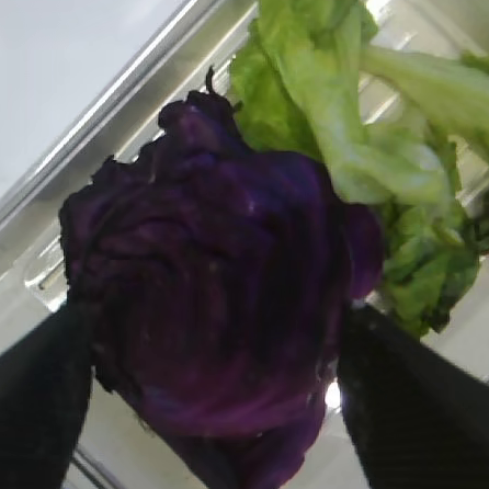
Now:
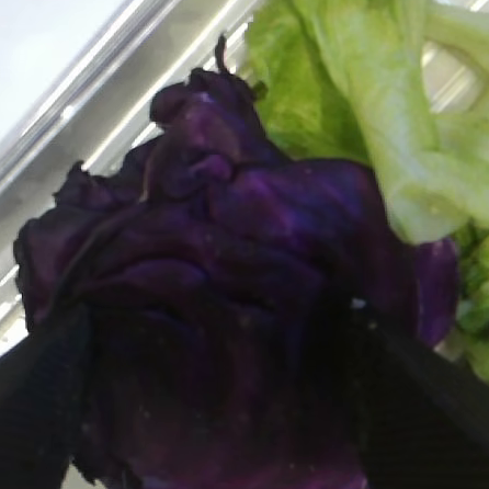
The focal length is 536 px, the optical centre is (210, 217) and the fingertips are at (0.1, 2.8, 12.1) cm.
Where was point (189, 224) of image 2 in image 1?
[182, 198]
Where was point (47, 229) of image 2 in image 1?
[84, 199]
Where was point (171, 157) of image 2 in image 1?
[172, 151]
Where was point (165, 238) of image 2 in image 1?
[165, 207]
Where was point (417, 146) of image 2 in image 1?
[350, 139]
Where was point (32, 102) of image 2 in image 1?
[78, 113]
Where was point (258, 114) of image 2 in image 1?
[235, 122]
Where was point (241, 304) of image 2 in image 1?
[212, 255]
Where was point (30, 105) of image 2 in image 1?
[76, 115]
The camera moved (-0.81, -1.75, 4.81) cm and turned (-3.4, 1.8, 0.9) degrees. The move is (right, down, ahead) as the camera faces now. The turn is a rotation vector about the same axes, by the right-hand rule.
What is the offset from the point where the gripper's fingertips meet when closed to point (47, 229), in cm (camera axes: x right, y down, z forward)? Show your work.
Match in image 1: (84, 199)
Lens distortion: small
With the camera's turn undone = (84, 199) rotated by (3.4, -1.8, -0.9) degrees = (65, 169)
Disparity in y = 169 - 229 = -60 px
Pixels from centre = 169 - 217 = -48 px
Depth = (focal length * move down - pixels from centre * move ahead) / disparity = (536 * (-1.75) - (-48) * 4.81) / (-60) = (-938 - (-230.88)) / (-60) = -707.12 / (-60) = 11.8 cm
Right of the camera = (x - centre x) * depth / focal length = (47 - 210) * 11.8 / 536 = -3.6 cm
Down from the camera = (y - centre y) * depth / focal length = (229 - 217) * 11.8 / 536 = 0.3 cm
Offset = (right, down, depth) - fingertips = (-3.6, 0.3, 11.8) - (0.1, 2.8, 12.1) = (-3.7, -2.5, -0.3) cm
Would the fingertips close on that exact spot? no
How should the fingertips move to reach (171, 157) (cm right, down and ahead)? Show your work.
Match in image 1: (172, 151)
Lens distortion: small
With the camera's turn undone = (172, 151) rotated by (3.4, -1.8, -0.9) degrees = (153, 119)
Disparity in y = 119 - 157 = -38 px
Pixels from centre = 119 - 217 = -98 px
Depth = (focal length * move down - pixels from centre * move ahead) / disparity = (536 * (-1.75) - (-98) * 4.81) / (-38) = (-938 - (-471.38)) / (-38) = -466.62 / (-38) = 12.3 cm
Right of the camera = (x - centre x) * depth / focal length = (171 - 210) * 12.3 / 536 = -0.9 cm
Down from the camera = (y - centre y) * depth / focal length = (157 - 217) * 12.3 / 536 = -1.4 cm
Offset = (right, down, depth) - fingertips = (-0.9, -1.4, 12.3) - (0.1, 2.8, 12.1) = (-1.0, -4.2, 0.2) cm
Would the fingertips close on that exact spot? no
